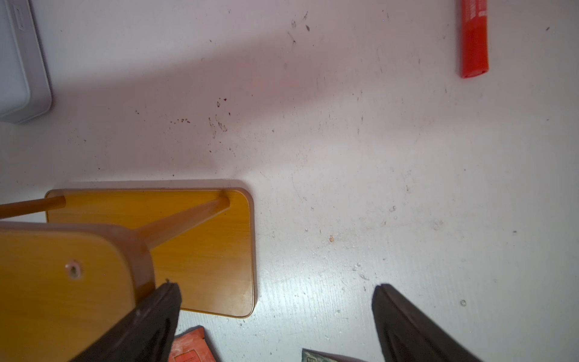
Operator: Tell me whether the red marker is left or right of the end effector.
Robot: Right.
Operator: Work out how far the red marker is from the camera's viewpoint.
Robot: 15.9 cm.
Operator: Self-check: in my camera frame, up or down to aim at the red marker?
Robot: Up.
